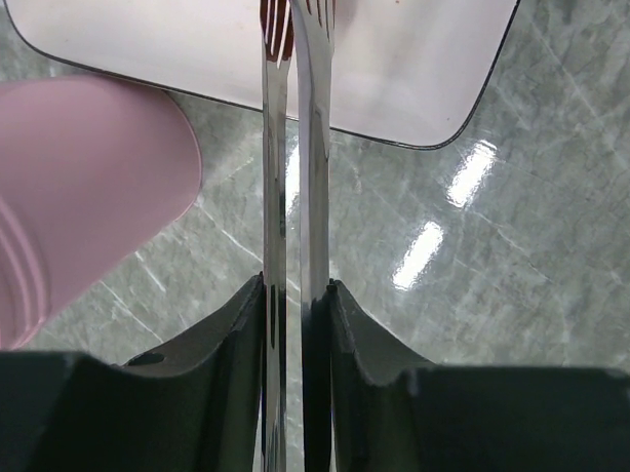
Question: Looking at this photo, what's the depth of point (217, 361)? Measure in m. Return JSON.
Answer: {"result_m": 0.074}

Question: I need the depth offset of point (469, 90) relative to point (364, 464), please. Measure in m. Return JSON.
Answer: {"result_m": 0.131}

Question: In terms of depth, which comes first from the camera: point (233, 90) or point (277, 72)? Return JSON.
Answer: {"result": "point (277, 72)"}

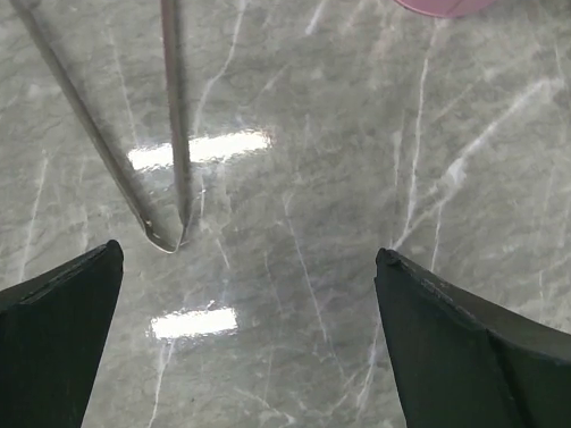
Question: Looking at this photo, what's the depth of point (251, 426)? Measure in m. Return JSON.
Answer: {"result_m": 0.296}

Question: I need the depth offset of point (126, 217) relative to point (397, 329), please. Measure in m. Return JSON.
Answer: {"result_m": 0.154}

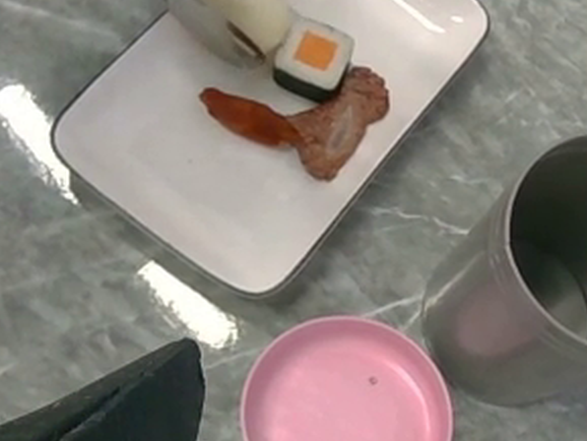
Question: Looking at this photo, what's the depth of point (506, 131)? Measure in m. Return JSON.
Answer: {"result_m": 0.517}

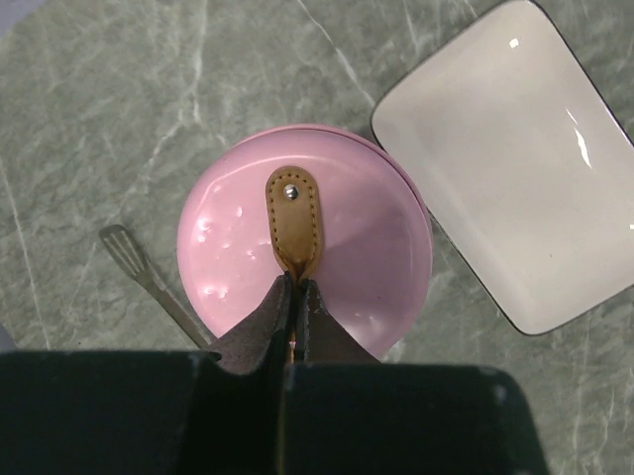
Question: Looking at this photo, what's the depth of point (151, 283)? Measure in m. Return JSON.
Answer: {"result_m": 0.395}

